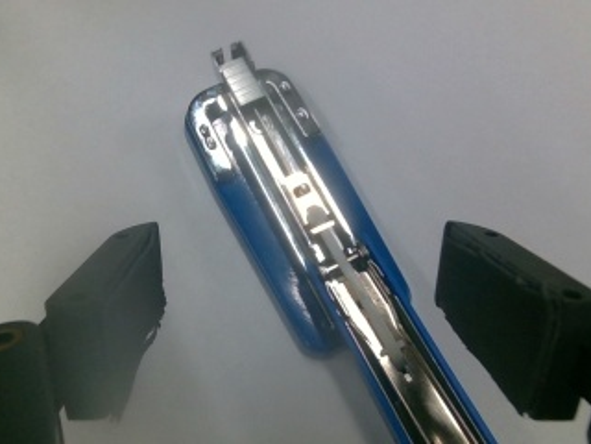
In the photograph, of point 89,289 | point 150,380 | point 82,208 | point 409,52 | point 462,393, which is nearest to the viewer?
point 89,289

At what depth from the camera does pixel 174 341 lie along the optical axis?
0.159 m

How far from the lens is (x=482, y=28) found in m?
0.226

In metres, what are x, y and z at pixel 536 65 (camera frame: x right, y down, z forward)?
(0.124, -0.080, 0.216)

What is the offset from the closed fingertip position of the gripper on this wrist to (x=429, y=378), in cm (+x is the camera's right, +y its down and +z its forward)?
(4.1, 4.1, 1.4)

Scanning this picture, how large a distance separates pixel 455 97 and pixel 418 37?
4.3 centimetres

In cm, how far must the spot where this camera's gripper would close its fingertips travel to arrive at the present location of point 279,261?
5.0

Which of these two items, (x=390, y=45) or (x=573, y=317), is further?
(x=390, y=45)

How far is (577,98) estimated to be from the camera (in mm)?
208

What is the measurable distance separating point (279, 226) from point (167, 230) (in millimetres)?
55

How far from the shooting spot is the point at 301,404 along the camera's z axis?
0.497 ft

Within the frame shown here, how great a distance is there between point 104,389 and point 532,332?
0.074 metres

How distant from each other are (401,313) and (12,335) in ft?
0.360

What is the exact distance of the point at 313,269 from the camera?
14.5cm

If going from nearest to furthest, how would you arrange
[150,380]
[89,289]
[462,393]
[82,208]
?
1. [89,289]
2. [462,393]
3. [150,380]
4. [82,208]

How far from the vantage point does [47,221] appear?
0.586ft

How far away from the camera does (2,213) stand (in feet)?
0.590

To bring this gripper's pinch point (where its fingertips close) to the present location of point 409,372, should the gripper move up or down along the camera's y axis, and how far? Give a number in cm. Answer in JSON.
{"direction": "down", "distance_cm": 4.0}

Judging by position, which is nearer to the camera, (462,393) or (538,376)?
(538,376)

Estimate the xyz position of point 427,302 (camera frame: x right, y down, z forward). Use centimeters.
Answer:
(5.4, 3.3, 16.8)

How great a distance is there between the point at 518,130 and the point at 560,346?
16.0 centimetres

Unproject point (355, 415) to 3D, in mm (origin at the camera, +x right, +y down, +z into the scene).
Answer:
(22, 72, 151)

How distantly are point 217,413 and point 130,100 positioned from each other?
159mm

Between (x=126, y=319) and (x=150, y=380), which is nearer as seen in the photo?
(x=126, y=319)

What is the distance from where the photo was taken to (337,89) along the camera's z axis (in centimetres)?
21.0

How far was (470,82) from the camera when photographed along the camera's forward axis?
21.2 cm

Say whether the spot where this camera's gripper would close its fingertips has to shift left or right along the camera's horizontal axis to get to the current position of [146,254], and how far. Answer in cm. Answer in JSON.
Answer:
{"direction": "left", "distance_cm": 3.2}
